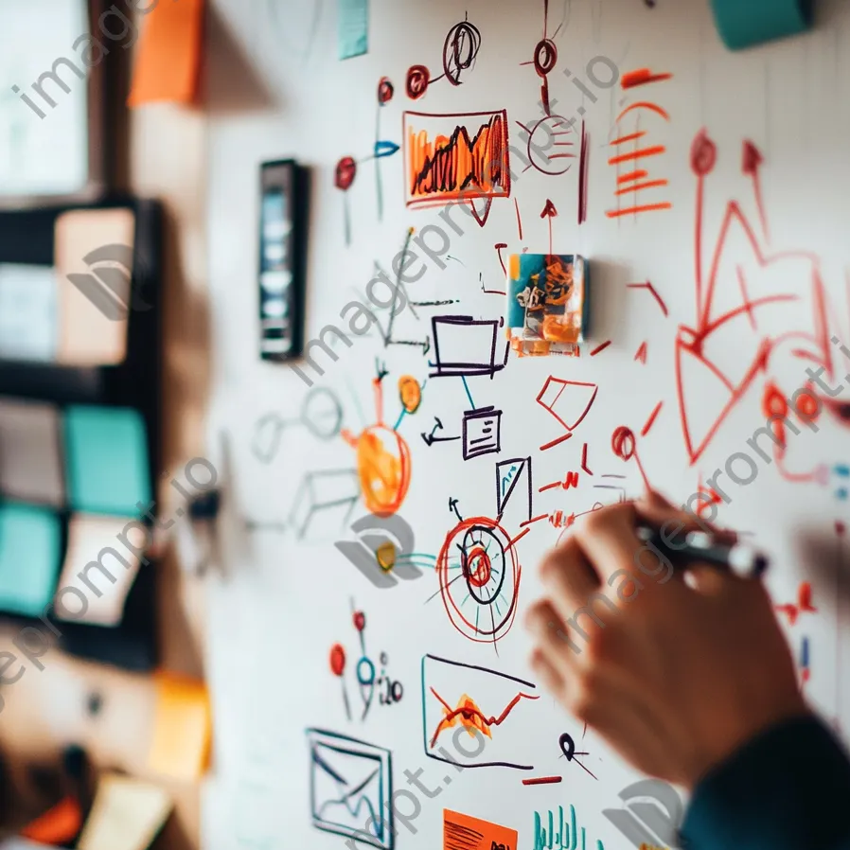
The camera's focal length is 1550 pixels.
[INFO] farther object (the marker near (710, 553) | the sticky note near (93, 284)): sticky note
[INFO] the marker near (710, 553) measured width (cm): 1.4
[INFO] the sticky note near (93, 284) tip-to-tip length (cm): 11.1
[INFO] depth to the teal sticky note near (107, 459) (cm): 110.5
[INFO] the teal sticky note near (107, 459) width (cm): 8.0
